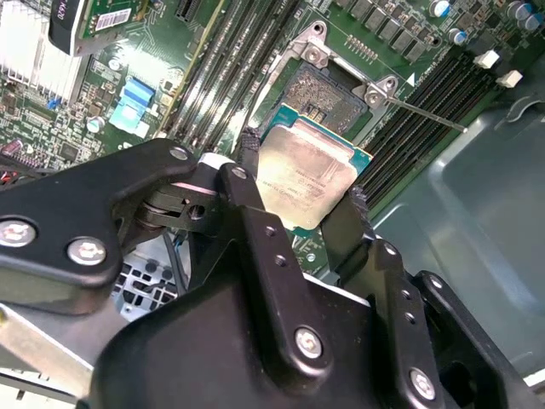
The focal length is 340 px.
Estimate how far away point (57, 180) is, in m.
0.07
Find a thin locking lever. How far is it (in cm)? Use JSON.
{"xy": [427, 115], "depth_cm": 21.5}
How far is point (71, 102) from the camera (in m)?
0.22
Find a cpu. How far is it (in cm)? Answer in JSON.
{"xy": [308, 170], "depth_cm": 14.1}
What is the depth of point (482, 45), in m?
0.18
